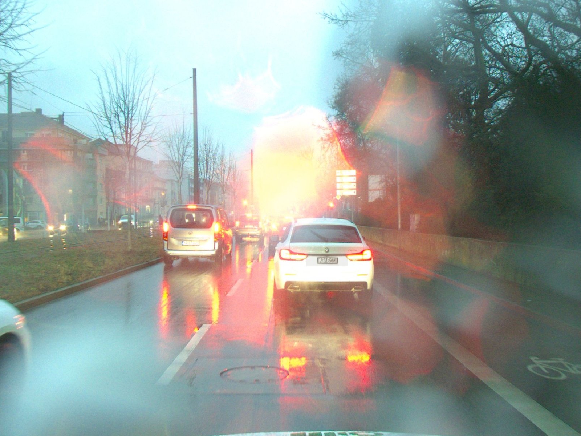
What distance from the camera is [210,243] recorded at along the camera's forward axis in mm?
17394

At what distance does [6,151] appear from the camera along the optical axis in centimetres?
4781

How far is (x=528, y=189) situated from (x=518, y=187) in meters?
0.30

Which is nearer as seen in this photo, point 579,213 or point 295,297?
point 295,297

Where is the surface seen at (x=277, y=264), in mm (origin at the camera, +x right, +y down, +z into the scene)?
(-219, 752, 9967)

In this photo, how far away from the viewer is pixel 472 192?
19.1 metres

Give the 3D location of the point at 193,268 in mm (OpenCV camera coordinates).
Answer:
(-2833, 1417, 17279)

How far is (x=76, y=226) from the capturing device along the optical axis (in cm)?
4761

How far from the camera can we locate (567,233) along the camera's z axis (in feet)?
41.5

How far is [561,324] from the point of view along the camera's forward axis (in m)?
8.28

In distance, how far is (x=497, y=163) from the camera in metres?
16.4

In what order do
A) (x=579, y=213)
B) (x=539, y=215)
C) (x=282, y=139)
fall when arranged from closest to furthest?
(x=579, y=213), (x=539, y=215), (x=282, y=139)

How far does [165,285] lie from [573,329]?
12126 millimetres

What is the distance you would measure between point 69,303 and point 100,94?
40.9 ft

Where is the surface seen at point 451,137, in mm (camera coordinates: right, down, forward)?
(6550, -3119, 23615)

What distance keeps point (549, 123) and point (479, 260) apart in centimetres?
403

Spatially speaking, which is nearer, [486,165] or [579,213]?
[579,213]

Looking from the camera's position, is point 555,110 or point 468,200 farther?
point 468,200

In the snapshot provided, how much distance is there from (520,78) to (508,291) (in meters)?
6.75

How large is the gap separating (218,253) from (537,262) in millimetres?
9197

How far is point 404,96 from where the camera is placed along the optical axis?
2368 centimetres

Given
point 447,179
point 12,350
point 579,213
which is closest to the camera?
point 12,350

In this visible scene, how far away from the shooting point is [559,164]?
15406 millimetres
